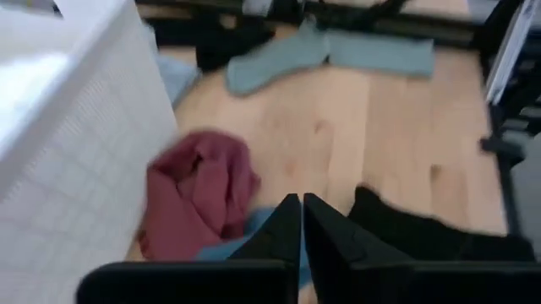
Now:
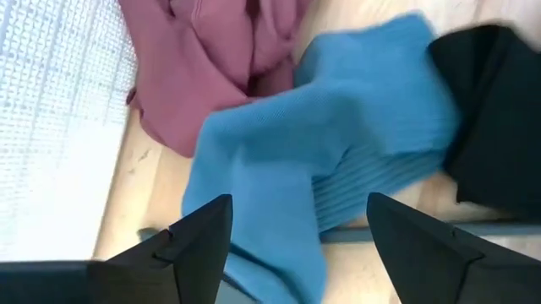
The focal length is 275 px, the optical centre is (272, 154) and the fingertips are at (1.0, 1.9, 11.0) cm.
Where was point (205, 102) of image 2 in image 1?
[199, 240]
